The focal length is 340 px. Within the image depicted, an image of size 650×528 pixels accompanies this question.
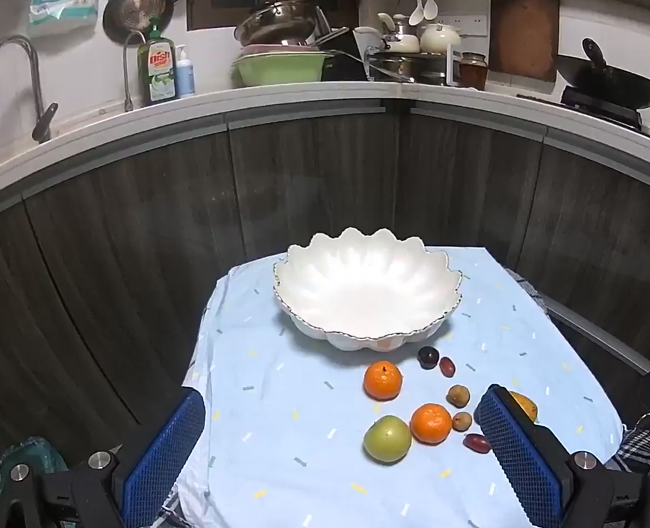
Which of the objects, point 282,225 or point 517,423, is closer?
point 517,423

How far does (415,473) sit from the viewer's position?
11.04 inches

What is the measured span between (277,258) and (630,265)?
0.676m

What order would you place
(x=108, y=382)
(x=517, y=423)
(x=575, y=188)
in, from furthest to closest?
(x=108, y=382) → (x=575, y=188) → (x=517, y=423)

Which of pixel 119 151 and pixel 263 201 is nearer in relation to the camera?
pixel 119 151

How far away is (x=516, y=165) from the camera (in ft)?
1.842

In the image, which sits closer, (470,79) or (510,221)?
(510,221)

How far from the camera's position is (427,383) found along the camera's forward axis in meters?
0.385

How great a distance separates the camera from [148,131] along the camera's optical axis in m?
0.472

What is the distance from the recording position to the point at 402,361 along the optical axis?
419 millimetres

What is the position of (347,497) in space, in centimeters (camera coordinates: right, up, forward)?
(1.9, -22.2, 26.3)

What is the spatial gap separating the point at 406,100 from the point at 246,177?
1.415 feet

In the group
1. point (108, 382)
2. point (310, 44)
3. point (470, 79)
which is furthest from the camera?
point (470, 79)

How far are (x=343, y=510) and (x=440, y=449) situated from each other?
0.404ft

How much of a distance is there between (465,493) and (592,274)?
0.483 m

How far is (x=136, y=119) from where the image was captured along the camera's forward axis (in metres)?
0.438

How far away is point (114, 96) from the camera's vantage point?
75.9 centimetres

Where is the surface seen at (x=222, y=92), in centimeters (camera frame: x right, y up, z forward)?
(-17.7, 29.7, 50.6)

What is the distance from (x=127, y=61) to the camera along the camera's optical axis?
0.733m

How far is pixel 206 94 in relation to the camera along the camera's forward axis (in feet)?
1.611

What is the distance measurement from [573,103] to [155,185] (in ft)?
2.915

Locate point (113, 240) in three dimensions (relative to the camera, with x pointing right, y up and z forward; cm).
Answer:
(-37.4, 5.0, 50.9)

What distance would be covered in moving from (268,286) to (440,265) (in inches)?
11.42
